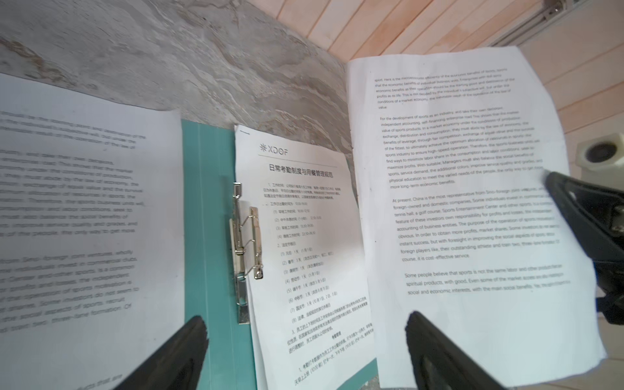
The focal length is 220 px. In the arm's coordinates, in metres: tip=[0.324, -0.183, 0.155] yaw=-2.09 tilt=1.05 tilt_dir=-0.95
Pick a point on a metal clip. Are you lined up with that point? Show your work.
Metal clip: at (257, 237)
Where the gripper would land if lowered vertically: (211, 320)
Gap right in the image ~ 0.027 m
Gap up in the image ~ 0.070 m
Image right, in the arm's axes = (cos(yaw), sin(yaw)) = (cos(-2.09), sin(-2.09)) = (-0.496, -0.868)
Image up, in the arm's axes = (-sin(yaw), cos(yaw)) = (0.868, -0.496)
Move = gap right * image right + gap up * image up = 0.027 * (-0.496, -0.868) + 0.070 * (0.868, -0.496) = (0.047, -0.058) m
New position = tip + move = (0.324, -0.183) + (0.047, -0.058) = (0.371, -0.241) m
Length of the move = sqrt(0.047**2 + (-0.058)**2) = 0.075 m
Lined up (within 0.02 m)? 0.075 >= 0.02, so no
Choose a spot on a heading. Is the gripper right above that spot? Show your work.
Heading: at (300, 170)
Where the gripper would land if lowered vertically: (211, 320)
Gap right in the image ~ 0.093 m
Gap up in the image ~ 0.180 m
Image right, in the arm's axes = (cos(yaw), sin(yaw)) = (cos(-2.09), sin(-2.09)) = (-0.496, -0.868)
Image up, in the arm's axes = (-sin(yaw), cos(yaw)) = (0.868, -0.496)
Move = gap right * image right + gap up * image up = 0.093 * (-0.496, -0.868) + 0.180 * (0.868, -0.496) = (0.110, -0.170) m
New position = tip + move = (0.324, -0.183) + (0.110, -0.170) = (0.434, -0.353) m
Length of the move = sqrt(0.110**2 + (-0.170)**2) = 0.202 m
Lined up (within 0.02 m)? 0.202 >= 0.02, so no
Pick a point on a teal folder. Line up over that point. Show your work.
Teal folder: at (209, 236)
Where the gripper would land if lowered vertically: (211, 320)
Gap right in the image ~ -0.015 m
Gap up in the image ~ 0.070 m
Image right, in the arm's axes = (cos(yaw), sin(yaw)) = (cos(-2.09), sin(-2.09)) = (-0.496, -0.868)
Image up, in the arm's axes = (-sin(yaw), cos(yaw)) = (0.868, -0.496)
Move = gap right * image right + gap up * image up = -0.015 * (-0.496, -0.868) + 0.070 * (0.868, -0.496) = (0.068, -0.022) m
New position = tip + move = (0.324, -0.183) + (0.068, -0.022) = (0.392, -0.205) m
Length of the move = sqrt(0.068**2 + (-0.022)**2) = 0.071 m
Already lined up (within 0.02 m)? 0.071 >= 0.02, so no
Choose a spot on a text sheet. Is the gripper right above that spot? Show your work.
Text sheet: at (84, 220)
Where the gripper would land if lowered vertically: (211, 320)
Gap right in the image ~ -0.106 m
Gap up in the image ~ 0.066 m
Image right, in the arm's axes = (cos(yaw), sin(yaw)) = (cos(-2.09), sin(-2.09)) = (-0.496, -0.868)
Image up, in the arm's axes = (-sin(yaw), cos(yaw)) = (0.868, -0.496)
Move = gap right * image right + gap up * image up = -0.106 * (-0.496, -0.868) + 0.066 * (0.868, -0.496) = (0.110, 0.059) m
New position = tip + move = (0.324, -0.183) + (0.110, 0.059) = (0.434, -0.124) m
Length of the move = sqrt(0.110**2 + 0.059**2) = 0.125 m
Lined up (within 0.02 m)? 0.125 >= 0.02, so no
